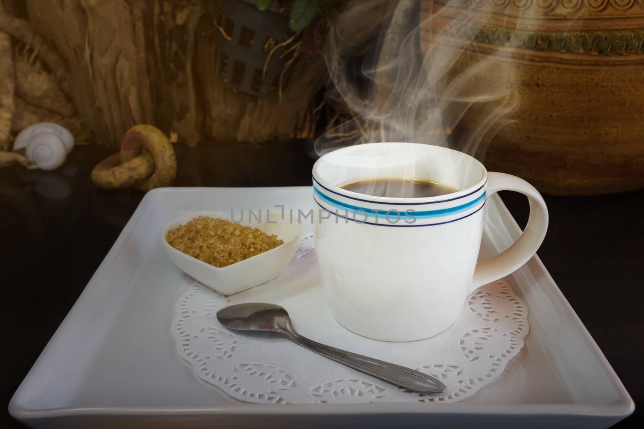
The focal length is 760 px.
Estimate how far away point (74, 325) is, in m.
0.347
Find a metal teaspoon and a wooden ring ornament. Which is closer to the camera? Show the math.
Metal teaspoon: at (343, 356), depth ≈ 33.7 cm
Wooden ring ornament: at (138, 161), depth ≈ 53.7 cm
Comparison: 33.7 < 53.7
Answer: metal teaspoon
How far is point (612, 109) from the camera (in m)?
0.461
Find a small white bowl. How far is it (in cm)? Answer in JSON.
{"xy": [244, 267], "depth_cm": 38.1}
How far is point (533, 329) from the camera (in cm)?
35.8
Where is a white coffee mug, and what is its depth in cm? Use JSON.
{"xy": [409, 237], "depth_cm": 32.3}
